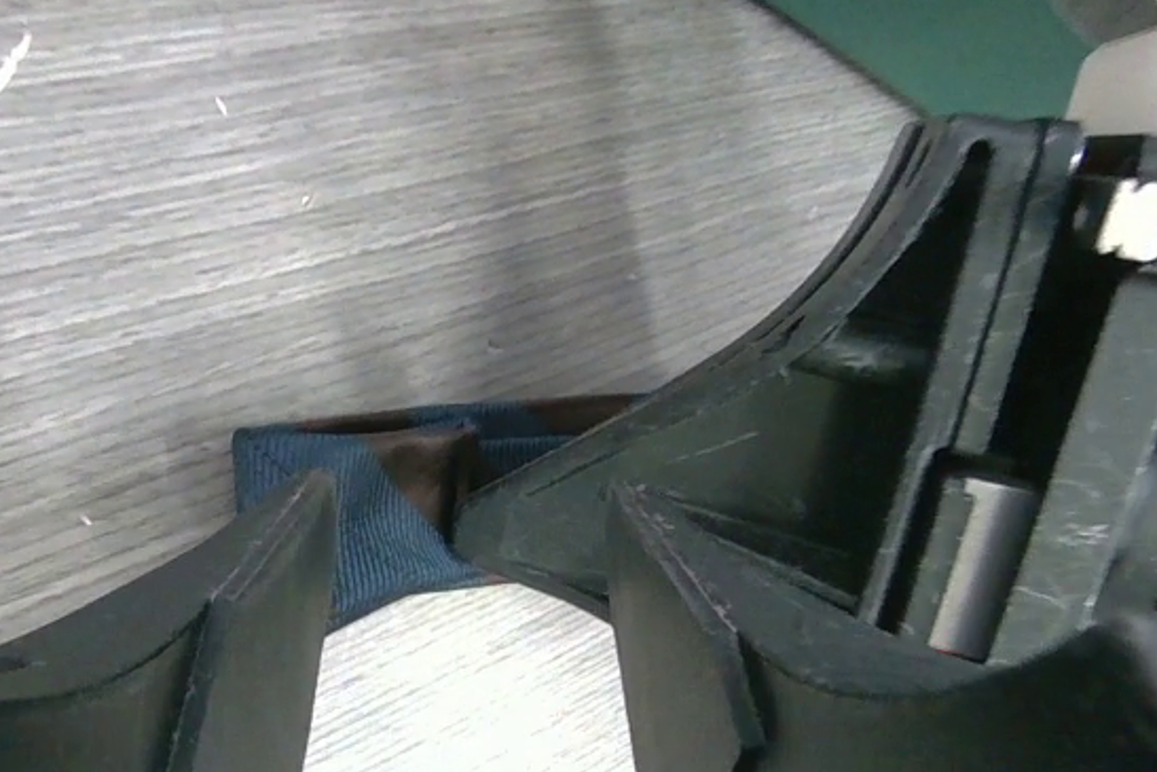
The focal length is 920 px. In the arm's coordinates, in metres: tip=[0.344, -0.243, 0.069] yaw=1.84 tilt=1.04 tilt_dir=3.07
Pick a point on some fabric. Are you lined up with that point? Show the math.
Fabric: at (411, 457)
Going straight down, the gripper lands at: (386, 490)
Gap right in the picture ≈ 0.006 m
Gap up in the picture ≈ 0.007 m
Picture right, in the arm's axes = (cos(yaw), sin(yaw)) = (cos(1.84), sin(1.84)) = (-0.266, 0.964)
Picture up, in the arm's axes = (-sin(yaw), cos(yaw)) = (-0.964, -0.266)
Move = gap right · picture right + gap up · picture up = 0.006 · (-0.266, 0.964) + 0.007 · (-0.964, -0.266) = (-0.008, 0.004) m
Target = tip + move = (0.344, -0.243) + (-0.008, 0.004) = (0.336, -0.239) m
Distance to move = √((-0.008)² + 0.004²) = 0.009 m
Lined up (within 0.02 m)? 0.009 < 0.02, so yes
